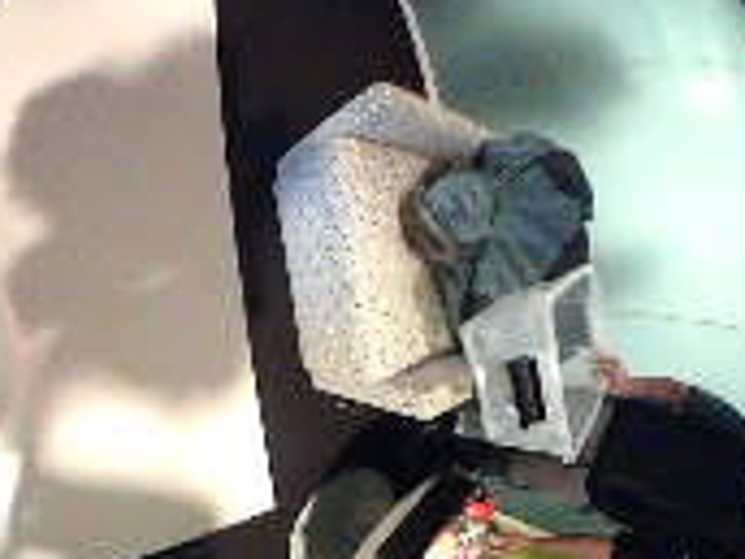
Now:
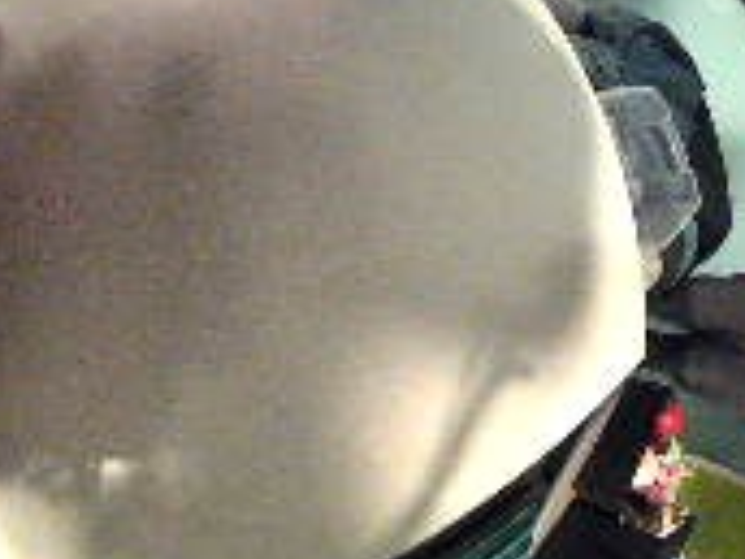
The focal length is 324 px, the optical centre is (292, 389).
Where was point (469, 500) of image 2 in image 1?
[121, 557]
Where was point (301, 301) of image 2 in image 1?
[46, 491]
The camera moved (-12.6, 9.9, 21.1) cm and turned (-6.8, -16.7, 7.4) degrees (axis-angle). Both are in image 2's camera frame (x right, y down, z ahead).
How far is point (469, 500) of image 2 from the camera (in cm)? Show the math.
In image 1: (121, 557)
Lens distortion: too large to triangulate
Depth by eye ~ 11.0 cm
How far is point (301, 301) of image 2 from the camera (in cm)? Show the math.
In image 1: (46, 491)
Lens distortion: too large to triangulate
Depth by eye ~ 7.7 cm
